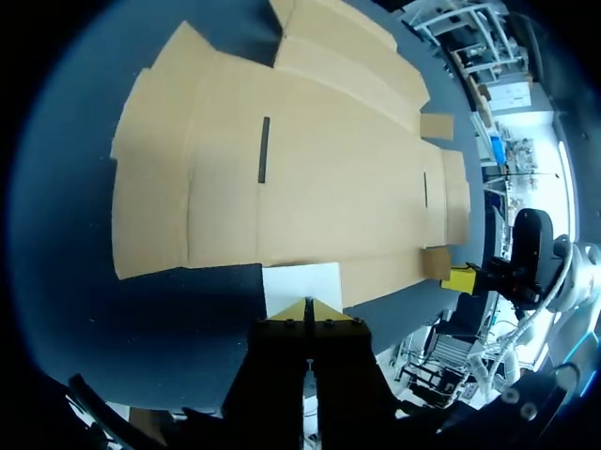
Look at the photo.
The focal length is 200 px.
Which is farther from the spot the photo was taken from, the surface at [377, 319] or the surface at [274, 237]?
The surface at [377, 319] is further away.
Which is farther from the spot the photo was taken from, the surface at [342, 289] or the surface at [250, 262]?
The surface at [342, 289] is further away.
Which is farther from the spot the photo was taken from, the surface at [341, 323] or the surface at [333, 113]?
The surface at [333, 113] is further away.
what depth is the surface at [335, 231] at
Estimated at 13.9 centimeters.
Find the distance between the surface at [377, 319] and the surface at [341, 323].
They're about 11.3 centimeters apart.
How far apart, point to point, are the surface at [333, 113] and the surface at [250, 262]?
Somewhere around 12.6 centimeters.
